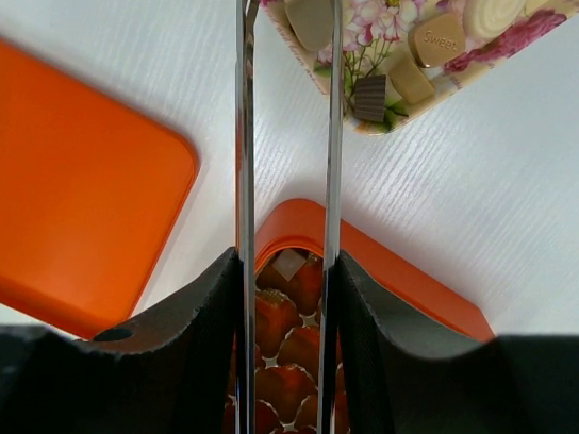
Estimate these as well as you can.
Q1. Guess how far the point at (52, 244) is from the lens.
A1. About 11.9 inches.

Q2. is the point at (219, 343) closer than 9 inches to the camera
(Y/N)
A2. Y.

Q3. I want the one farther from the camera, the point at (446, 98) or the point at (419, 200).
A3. The point at (419, 200).

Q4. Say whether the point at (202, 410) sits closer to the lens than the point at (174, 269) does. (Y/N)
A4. Y.

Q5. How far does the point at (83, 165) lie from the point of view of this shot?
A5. About 10.7 inches.

